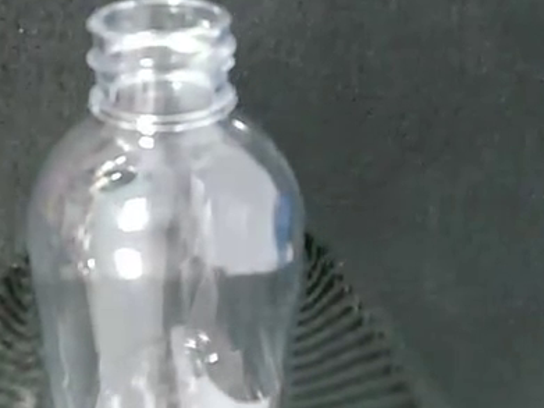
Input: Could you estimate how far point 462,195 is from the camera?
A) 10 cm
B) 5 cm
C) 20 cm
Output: C
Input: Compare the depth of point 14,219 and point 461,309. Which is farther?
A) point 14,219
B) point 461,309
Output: B
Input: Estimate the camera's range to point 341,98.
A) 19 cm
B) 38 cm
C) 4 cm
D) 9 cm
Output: A
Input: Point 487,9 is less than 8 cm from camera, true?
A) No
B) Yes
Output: A
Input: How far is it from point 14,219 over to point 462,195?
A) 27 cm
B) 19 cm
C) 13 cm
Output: C
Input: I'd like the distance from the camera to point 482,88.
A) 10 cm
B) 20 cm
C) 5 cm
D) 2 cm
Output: B
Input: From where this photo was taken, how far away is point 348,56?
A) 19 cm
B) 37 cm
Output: A
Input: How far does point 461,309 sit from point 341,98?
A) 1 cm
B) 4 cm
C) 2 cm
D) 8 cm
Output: D
